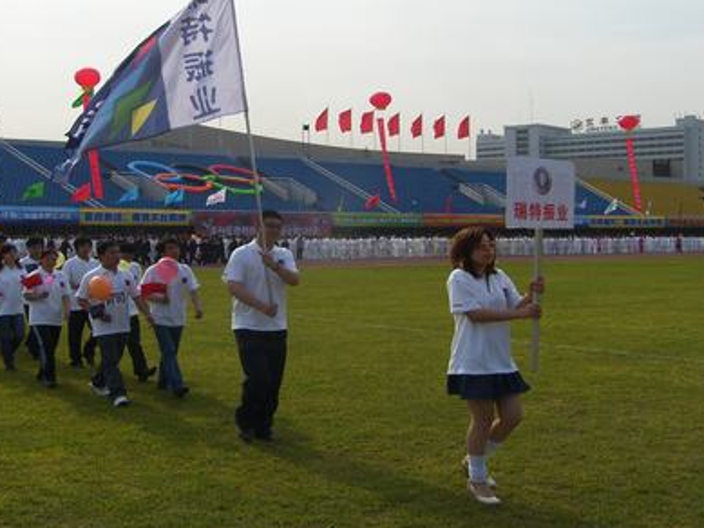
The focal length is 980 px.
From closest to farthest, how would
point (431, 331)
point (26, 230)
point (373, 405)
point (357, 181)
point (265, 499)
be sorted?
1. point (265, 499)
2. point (373, 405)
3. point (431, 331)
4. point (26, 230)
5. point (357, 181)

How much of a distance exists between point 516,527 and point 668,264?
37.1m

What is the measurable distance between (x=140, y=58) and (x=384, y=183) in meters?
57.7

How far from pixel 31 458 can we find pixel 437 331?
29.7ft

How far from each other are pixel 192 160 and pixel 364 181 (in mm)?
11899

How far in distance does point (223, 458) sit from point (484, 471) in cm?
192

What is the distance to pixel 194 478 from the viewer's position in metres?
6.29

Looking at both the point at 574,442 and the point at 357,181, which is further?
the point at 357,181

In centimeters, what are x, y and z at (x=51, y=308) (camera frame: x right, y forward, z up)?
(-311, 997, -46)

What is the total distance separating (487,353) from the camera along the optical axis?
5.74 m

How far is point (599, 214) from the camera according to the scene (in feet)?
231

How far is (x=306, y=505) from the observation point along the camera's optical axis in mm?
5749

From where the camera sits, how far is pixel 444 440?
24.6 ft

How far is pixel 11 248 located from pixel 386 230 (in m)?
48.5

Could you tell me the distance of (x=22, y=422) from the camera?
8.00 meters

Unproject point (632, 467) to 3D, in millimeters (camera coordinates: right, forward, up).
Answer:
(1839, 6705, -1339)

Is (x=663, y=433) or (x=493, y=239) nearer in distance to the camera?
(x=493, y=239)

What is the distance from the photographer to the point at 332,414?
27.5 feet

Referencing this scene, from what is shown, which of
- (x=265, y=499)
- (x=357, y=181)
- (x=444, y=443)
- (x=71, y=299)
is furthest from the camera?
(x=357, y=181)

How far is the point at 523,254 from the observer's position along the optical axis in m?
53.8

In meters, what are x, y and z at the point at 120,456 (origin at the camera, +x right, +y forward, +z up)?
(-1.63, 6.85, -1.36)

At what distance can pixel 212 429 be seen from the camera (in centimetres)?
781

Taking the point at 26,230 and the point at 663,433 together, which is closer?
the point at 663,433
